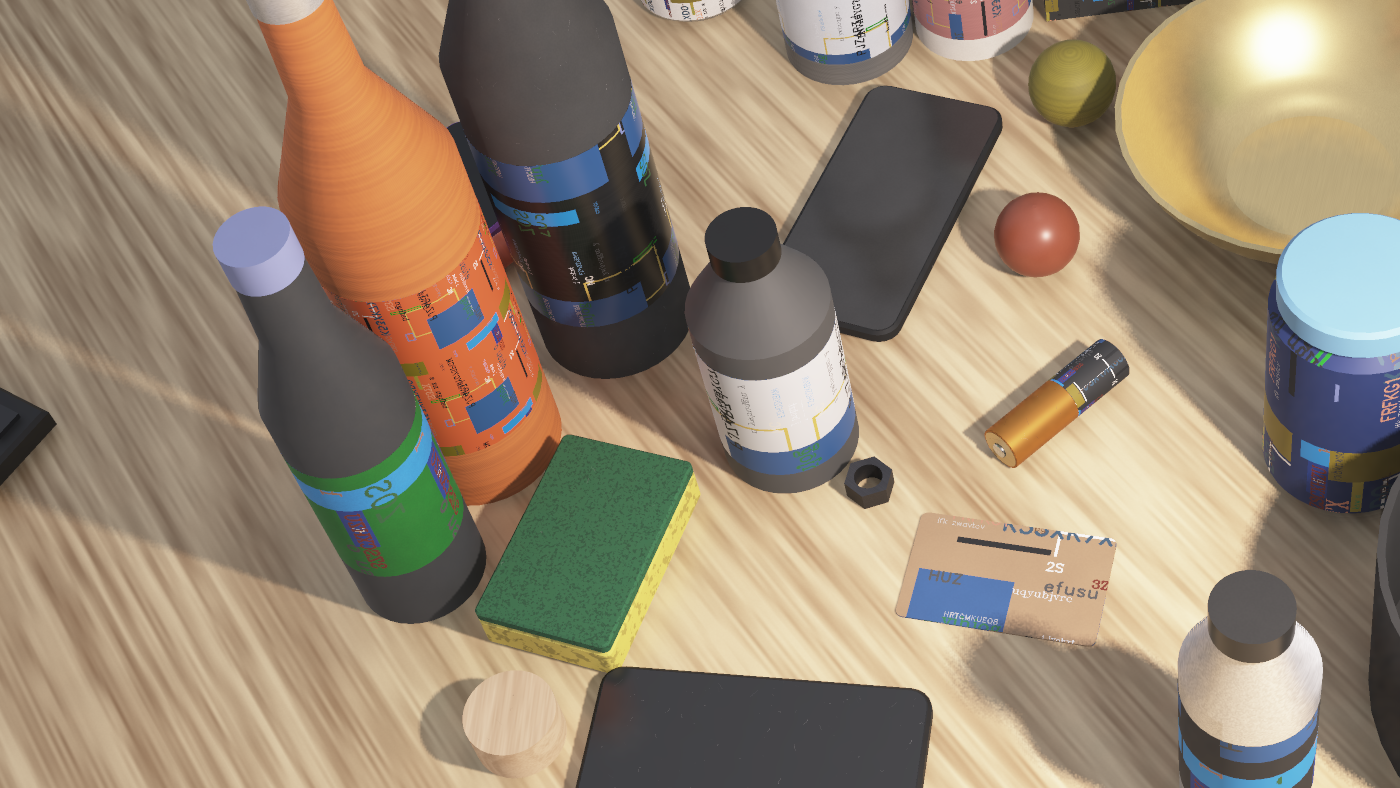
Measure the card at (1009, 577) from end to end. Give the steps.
Physical size ≈ 8.5 cm
Edges: (909, 562), (1105, 593)
Size in the image = √((1105 − 909)² + (593 − 562)²) = 198 px
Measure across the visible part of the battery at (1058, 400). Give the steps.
Physical size ≈ 7.4 cm
Edges: (994, 454), (1119, 351)
Size in the image = √((1119 − 994)² + (454 − 351)²) = 162 px
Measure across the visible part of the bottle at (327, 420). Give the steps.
Physical size ≈ 5.8 cm
Edges: (277, 446), (407, 381)
Size in the image = √((407 − 277)² + (446 − 381)²) = 145 px
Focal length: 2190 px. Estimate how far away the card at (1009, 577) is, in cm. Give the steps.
Distance from the camera = focal length × physical size / size in the image = 2190 × 8.5 / 198 = 94.0 cm
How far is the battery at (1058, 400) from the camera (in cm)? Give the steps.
Distance from the camera = focal length × physical size / size in the image = 2190 × 7.4 / 162 = 100.0 cm
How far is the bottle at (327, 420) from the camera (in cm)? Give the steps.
Distance from the camera = focal length × physical size / size in the image = 2190 × 5.8 / 145 = 87.6 cm
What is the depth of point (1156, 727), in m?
0.89
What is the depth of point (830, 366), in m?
0.94
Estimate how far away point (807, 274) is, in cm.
91.6
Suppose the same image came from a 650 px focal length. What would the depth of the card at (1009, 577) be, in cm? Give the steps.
Distance from the camera = focal length × physical size / size in the image = 650 × 8.5 / 198 = 27.9 cm
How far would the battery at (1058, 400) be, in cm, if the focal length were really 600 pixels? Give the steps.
Distance from the camera = focal length × physical size / size in the image = 600 × 7.4 / 162 = 27.4 cm
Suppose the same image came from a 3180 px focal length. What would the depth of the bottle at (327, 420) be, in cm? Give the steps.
Distance from the camera = focal length × physical size / size in the image = 3180 × 5.8 / 145 = 127.2 cm
